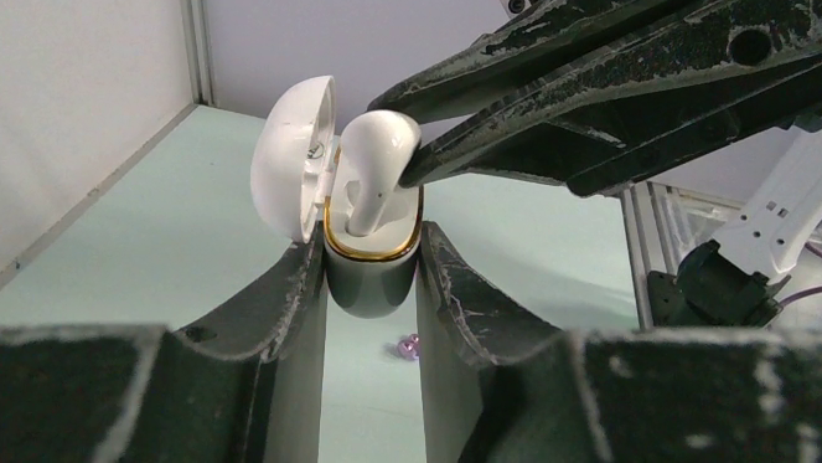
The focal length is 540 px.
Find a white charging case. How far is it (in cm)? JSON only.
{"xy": [304, 186], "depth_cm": 11.5}
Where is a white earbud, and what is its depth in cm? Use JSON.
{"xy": [381, 133], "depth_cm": 11.2}
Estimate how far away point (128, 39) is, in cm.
74.2
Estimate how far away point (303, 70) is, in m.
0.89
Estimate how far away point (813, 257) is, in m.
0.74
